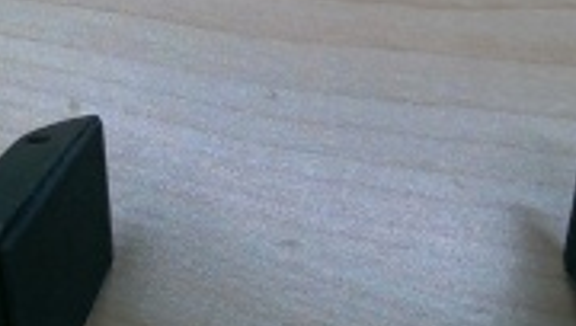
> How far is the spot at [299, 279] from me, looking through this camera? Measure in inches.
Around 4.1 in
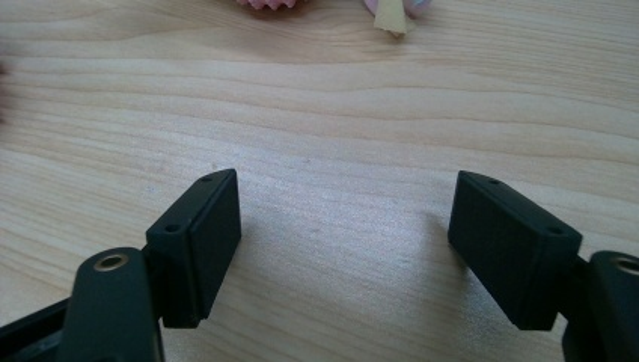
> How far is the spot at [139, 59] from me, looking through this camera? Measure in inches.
Around 5.6 in
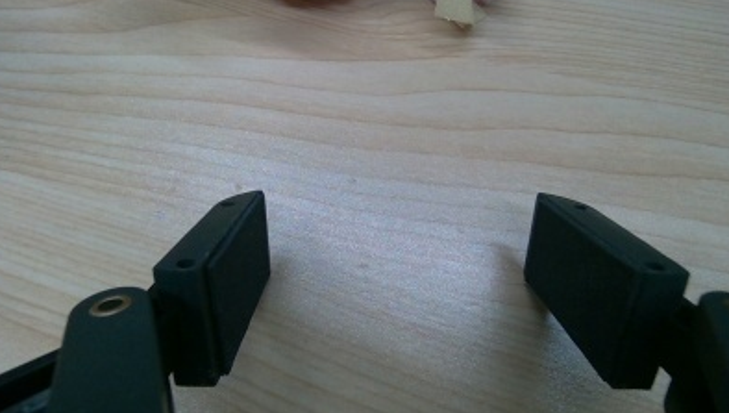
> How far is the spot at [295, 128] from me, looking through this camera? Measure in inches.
Around 5.0 in
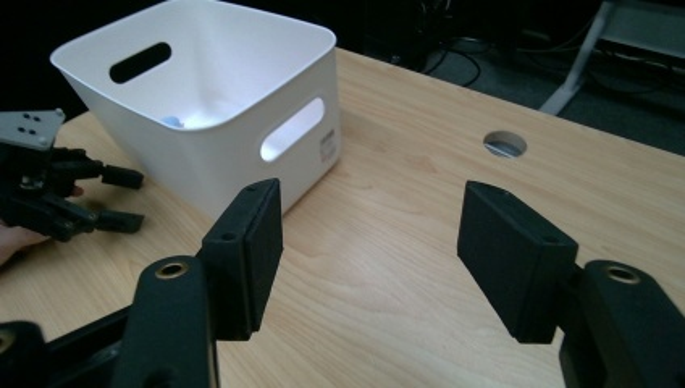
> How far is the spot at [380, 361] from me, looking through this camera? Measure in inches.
Around 10.7 in
